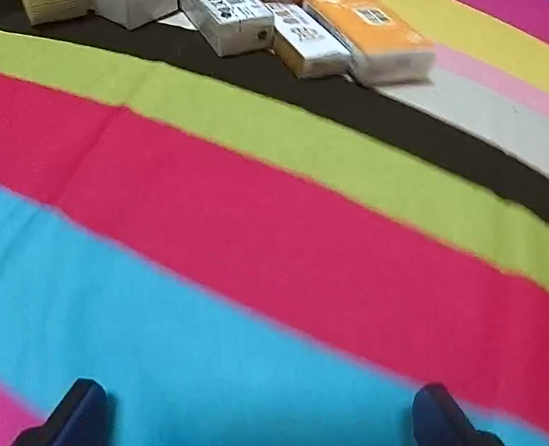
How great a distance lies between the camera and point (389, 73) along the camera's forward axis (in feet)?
0.761

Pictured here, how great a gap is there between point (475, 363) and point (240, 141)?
0.441 feet

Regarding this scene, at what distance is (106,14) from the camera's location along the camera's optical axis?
0.249 metres

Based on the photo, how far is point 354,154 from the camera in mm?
199

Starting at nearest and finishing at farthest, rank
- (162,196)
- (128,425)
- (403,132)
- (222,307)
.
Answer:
(128,425), (222,307), (162,196), (403,132)

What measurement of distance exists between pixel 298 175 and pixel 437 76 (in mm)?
138

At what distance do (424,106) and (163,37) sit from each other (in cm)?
15.8

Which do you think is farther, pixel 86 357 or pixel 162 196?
pixel 162 196

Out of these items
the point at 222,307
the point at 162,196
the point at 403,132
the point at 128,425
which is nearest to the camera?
the point at 128,425

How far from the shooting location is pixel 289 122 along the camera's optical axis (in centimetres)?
20.7

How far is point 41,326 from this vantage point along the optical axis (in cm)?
13.0

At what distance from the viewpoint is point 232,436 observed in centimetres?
11.9

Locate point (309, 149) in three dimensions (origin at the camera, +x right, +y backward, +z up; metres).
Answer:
(0.016, -0.197, 0.034)

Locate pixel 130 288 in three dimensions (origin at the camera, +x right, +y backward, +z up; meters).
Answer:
(-0.049, -0.143, -0.022)

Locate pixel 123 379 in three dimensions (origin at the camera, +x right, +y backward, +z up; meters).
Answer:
(-0.047, -0.124, -0.048)

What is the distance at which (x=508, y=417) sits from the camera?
5.18 inches

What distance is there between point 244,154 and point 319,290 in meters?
0.071

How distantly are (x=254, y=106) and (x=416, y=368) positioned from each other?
141mm

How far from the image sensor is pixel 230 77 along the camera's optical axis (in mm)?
223

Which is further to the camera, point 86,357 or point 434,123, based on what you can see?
point 434,123

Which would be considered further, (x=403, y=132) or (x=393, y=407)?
(x=403, y=132)

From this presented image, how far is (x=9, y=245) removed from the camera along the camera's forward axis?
146mm

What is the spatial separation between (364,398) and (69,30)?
27.0 cm
